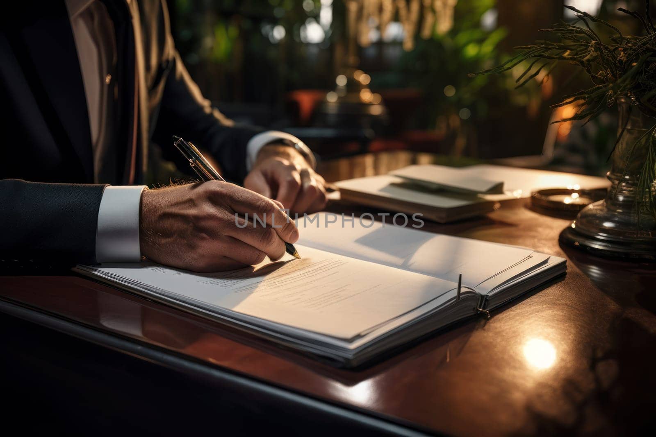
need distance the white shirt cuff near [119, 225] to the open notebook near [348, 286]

roughly 0.196 m

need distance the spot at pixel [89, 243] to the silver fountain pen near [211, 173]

roughly 0.121 m

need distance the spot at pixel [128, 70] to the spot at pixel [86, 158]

roughly 0.129 m

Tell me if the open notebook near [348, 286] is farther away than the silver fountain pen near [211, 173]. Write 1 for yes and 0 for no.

0

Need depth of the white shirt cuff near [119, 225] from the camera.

roughly 0.685 m

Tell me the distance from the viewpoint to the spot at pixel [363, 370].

roughly 0.538 m

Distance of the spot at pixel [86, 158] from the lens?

roughly 0.931 m

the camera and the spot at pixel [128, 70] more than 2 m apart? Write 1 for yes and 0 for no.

0

